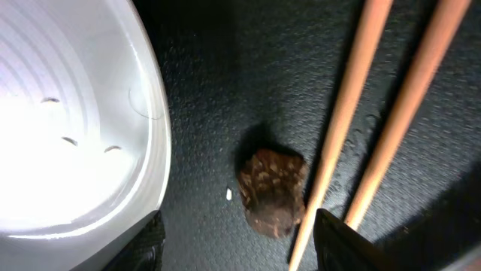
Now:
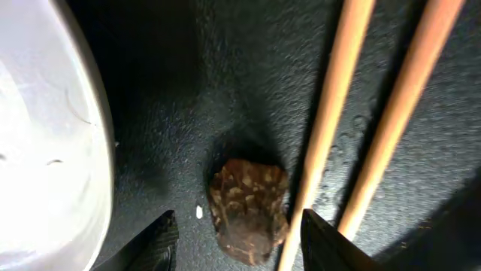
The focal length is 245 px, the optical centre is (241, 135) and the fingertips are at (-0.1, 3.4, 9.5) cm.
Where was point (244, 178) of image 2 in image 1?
[271, 165]
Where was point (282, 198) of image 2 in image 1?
[301, 183]
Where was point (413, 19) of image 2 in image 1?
[418, 35]
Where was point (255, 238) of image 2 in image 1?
[280, 213]
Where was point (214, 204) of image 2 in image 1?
[244, 186]
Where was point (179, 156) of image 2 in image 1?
[216, 145]
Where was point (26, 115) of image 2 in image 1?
[96, 111]
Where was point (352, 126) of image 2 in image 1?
[364, 123]
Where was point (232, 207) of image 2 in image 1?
[261, 188]
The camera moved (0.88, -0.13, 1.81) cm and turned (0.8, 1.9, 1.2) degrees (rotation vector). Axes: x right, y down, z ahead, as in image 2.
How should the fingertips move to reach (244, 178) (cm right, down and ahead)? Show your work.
Match in image 1: (271, 165)
Lens distortion: small
Without the rotation = (271, 165) rotated by (-0.8, -1.9, -1.2) degrees = (263, 168)
Disparity in x = 263 - 244 = 19 px
Pixels from centre = 263 - 241 = 22 px
Depth = (focal length · move right - pixels from centre · move ahead) / disparity = (245 · 0.88 - 22 · 1.81) / 19 = (215.6 - 39.82) / 19 = 175.78 / 19 = 9.3 cm
Right of the camera = (x - centre x) · depth / focal length = (244 - 241) · 9.3 / 245 = 0.1 cm
Down from the camera = (y - centre y) · depth / focal length = (178 - 135) · 9.3 / 245 = 1.6 cm
From the fingertips = (right, down, depth) - fingertips = (0.1, 1.6, 9.3) - (-0.1, 3.4, 9.5) = (0.2, -1.8, -0.2) cm
Is that point where the fingertips would close? maybe
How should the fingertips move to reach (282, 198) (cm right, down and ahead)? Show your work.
Match in image 1: (301, 183)
Lens distortion: small
Without the rotation = (301, 183) rotated by (-0.8, -1.9, -1.2) degrees = (294, 185)
Disparity in y = 185 - 198 = -13 px
Pixels from centre = 185 - 135 = 50 px
Depth = (focal length · move down - pixels from centre · move ahead) / disparity = (245 · (-0.13) - 50 · 1.81) / (-13) = (-31.85 - 90.5) / (-13) = -122.35 / (-13) = 9.4 cm
Right of the camera = (x - centre x) · depth / focal length = (282 - 241) · 9.4 / 245 = 1.6 cm
Down from the camera = (y - centre y) · depth / focal length = (198 - 135) · 9.4 / 245 = 2.4 cm
From the fingertips = (right, down, depth) - fingertips = (1.6, 2.4, 9.4) - (-0.1, 3.4, 9.5) = (1.7, -1.0, -0.1) cm
Is that point where the fingertips would close? yes
